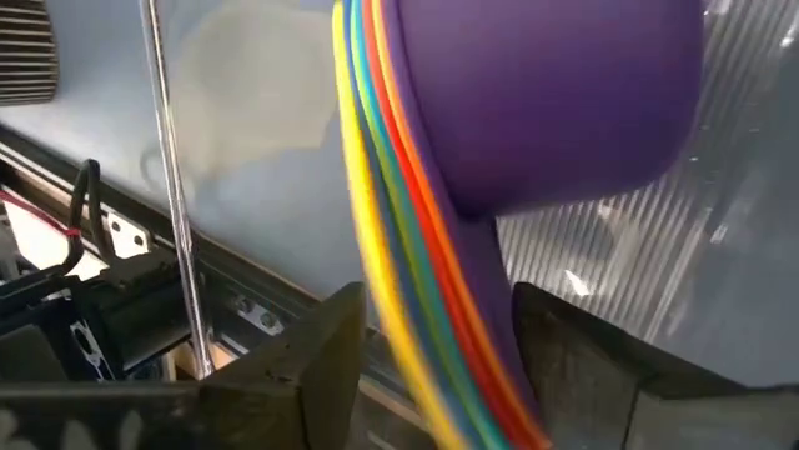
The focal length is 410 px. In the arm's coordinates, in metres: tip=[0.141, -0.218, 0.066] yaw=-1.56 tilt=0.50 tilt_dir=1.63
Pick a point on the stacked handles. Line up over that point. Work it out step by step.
Stacked handles: at (418, 319)
Where the gripper would land: (440, 301)
Error right in the picture ≈ 0.003 m
Error up in the picture ≈ 0.006 m (measured in the arm's xy plane; from this camera angle, the point appears below the landing spot)
Picture right, in the arm's axes = (cos(yaw), sin(yaw)) = (cos(-1.56), sin(-1.56)) = (0.011, -1.000)
Picture up, in the arm's axes = (-sin(yaw), cos(yaw)) = (1.000, 0.011)
Move = error right × picture right + error up × picture up = 0.003 × (0.011, -1.000) + 0.006 × (1.000, 0.011) = (0.006, -0.003) m
Target = tip + move = (0.141, -0.218) + (0.006, -0.003) = (0.147, -0.221) m
Distance to move = √(0.006² + (-0.003)²) = 0.007 m
Lined up to begin with (within 0.02 m)? 0.007 < 0.02, so yes
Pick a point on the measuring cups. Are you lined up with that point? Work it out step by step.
Measuring cups: at (549, 99)
Where the gripper would land: (440, 301)
Error right in the picture ≈ 0.022 m
Error up in the picture ≈ 0.053 m
Picture right, in the arm's axes = (cos(yaw), sin(yaw)) = (cos(-1.56), sin(-1.56)) = (0.011, -1.000)
Picture up, in the arm's axes = (-sin(yaw), cos(yaw)) = (1.000, 0.011)
Move = error right × picture right + error up × picture up = 0.022 × (0.011, -1.000) + 0.053 × (1.000, 0.011) = (0.053, -0.021) m
Target = tip + move = (0.141, -0.218) + (0.053, -0.021) = (0.194, -0.239) m
Distance to move = √(0.053² + (-0.021)²) = 0.057 m
Lined up (within 0.02 m)? 0.057 ≥ 0.02, so no
